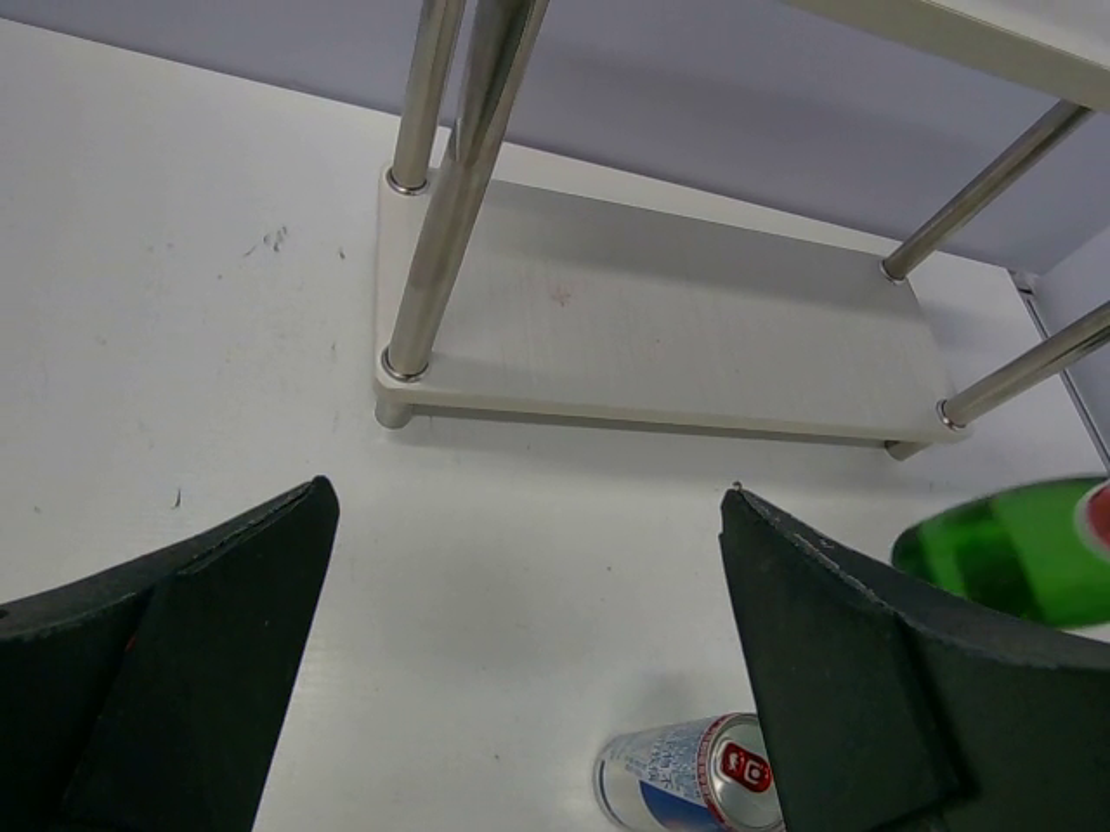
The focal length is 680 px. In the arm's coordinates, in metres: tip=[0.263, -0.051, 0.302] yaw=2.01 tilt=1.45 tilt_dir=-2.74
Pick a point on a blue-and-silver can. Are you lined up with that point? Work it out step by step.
Blue-and-silver can: at (696, 775)
Going straight down, the gripper lands at: (370, 705)
Error right in the picture: about 0.137 m
Error up in the picture: about -0.038 m
Picture right, in the arm's axes = (cos(yaw), sin(yaw)) = (cos(2.01), sin(2.01)) = (-0.425, 0.905)
Picture up, in the arm's axes = (-sin(yaw), cos(yaw)) = (-0.905, -0.425)
Move = error right * picture right + error up * picture up = 0.137 * (-0.425, 0.905) + (-0.038) * (-0.905, -0.425) = (-0.024, 0.140) m
Goal = tip + move = (0.263, -0.051) + (-0.024, 0.140) = (0.239, 0.089) m
Distance to move = sqrt((-0.024)^2 + 0.140^2) = 0.142 m
Lined up (within 0.02 m)? 0.142 >= 0.02, so no
